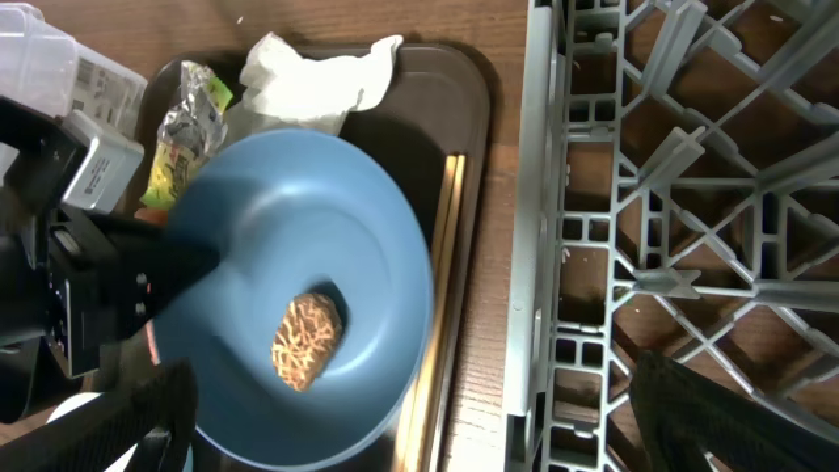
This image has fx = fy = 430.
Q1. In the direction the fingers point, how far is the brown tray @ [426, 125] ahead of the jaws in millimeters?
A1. roughly 216 mm

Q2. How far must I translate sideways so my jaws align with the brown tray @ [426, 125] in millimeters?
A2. 6 mm right

